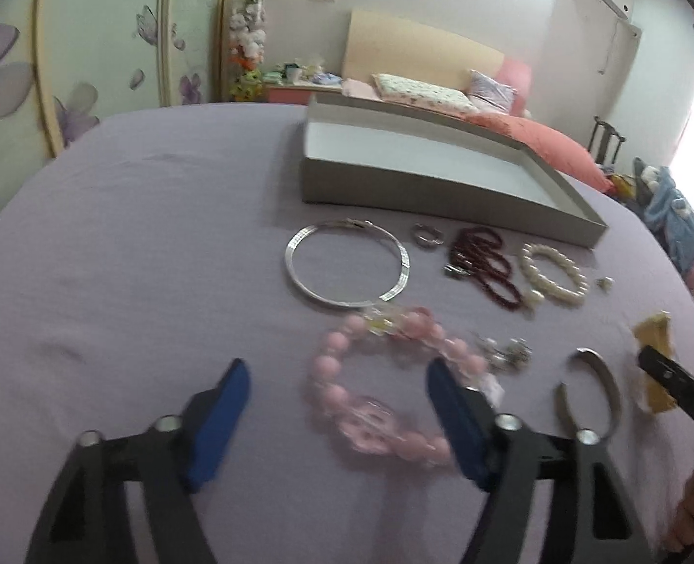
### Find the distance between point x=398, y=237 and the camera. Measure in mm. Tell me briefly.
Measured from the camera, point x=398, y=237 is 199 millimetres away.

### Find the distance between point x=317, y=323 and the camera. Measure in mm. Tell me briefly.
Measured from the camera, point x=317, y=323 is 144 millimetres away.

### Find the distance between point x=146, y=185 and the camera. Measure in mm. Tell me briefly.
Measured from the camera, point x=146, y=185 is 202 millimetres away.

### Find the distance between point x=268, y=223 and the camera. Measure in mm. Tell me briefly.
Measured from the camera, point x=268, y=223 is 187 millimetres away.

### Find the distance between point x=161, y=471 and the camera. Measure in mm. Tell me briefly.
Measured from the camera, point x=161, y=471 is 48 millimetres away.

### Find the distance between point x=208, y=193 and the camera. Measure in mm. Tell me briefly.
Measured from the camera, point x=208, y=193 is 202 millimetres away.

